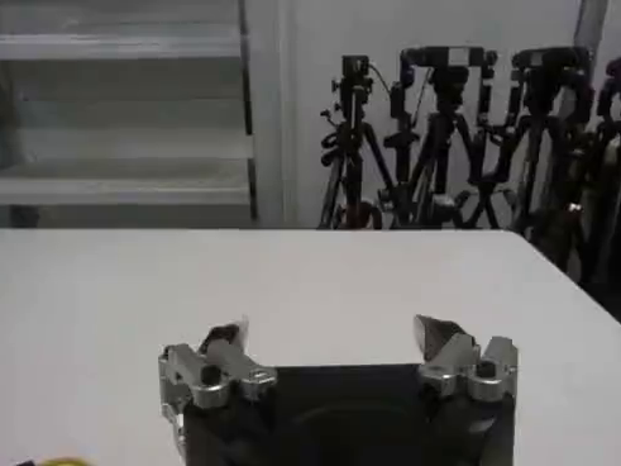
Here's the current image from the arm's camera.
**What's the z-distance of the surface at x=310, y=132 from the camera?**
Roughly 1.6m from the viewpoint.

**What's the z-distance of the surface at x=119, y=88 from the camera?**
Roughly 1.4m from the viewpoint.

**What's the z-distance of the surface at x=477, y=31 from the camera?**
Roughly 1.5m from the viewpoint.

**What's the z-distance of the surface at x=0, y=395 from the camera?**
Roughly 0.3m from the viewpoint.

